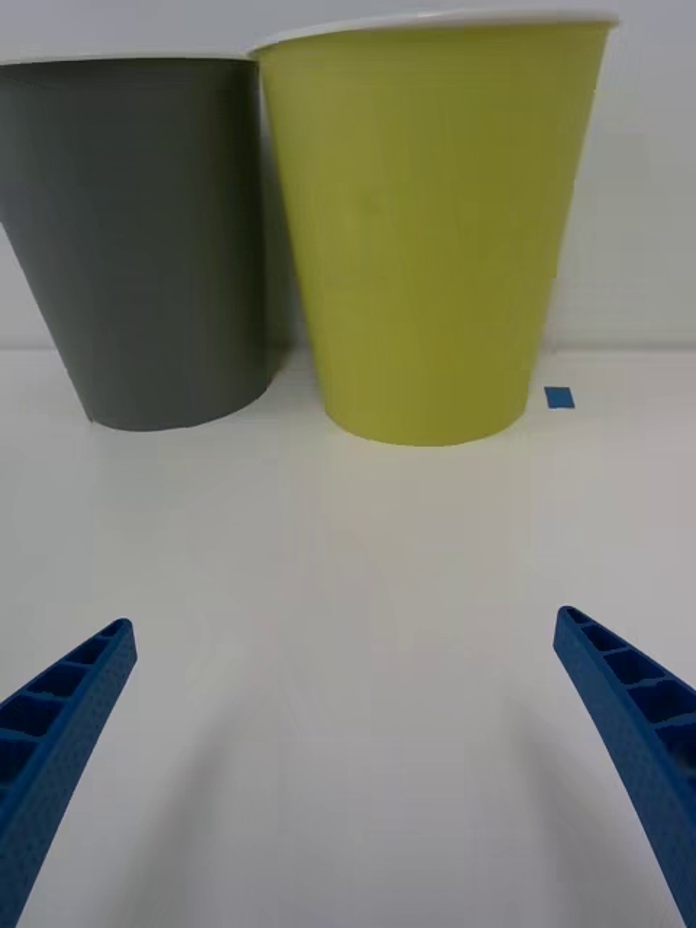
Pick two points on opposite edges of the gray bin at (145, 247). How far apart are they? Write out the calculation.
True span: about 22.8 cm
Edge pixels: (124, 59), (169, 429)
Apparent span = sqrt((169 - 124)^2 + (429 - 59)^2) = 373 px
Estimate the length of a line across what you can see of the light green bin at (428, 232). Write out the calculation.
True span: about 22.7 cm
Edge pixels: (434, 23), (440, 445)
Apparent span = sqrt((440 - 434)^2 + (445 - 23)^2) = 422 px
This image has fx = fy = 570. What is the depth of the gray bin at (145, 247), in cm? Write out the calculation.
Depth = focal length * true span / apparent span = 570 * 22.8 / 373 = 34.8 cm
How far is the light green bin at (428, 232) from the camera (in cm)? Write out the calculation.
Depth = focal length * true span / apparent span = 570 * 22.7 / 422 = 30.7 cm
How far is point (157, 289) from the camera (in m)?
0.367
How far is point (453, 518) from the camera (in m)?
0.316
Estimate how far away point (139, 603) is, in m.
0.273
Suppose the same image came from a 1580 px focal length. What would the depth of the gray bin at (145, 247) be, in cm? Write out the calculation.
Depth = focal length * true span / apparent span = 1580 * 22.8 / 373 = 96.6 cm
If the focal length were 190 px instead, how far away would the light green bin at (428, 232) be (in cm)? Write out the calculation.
Depth = focal length * true span / apparent span = 190 * 22.7 / 422 = 10.2 cm
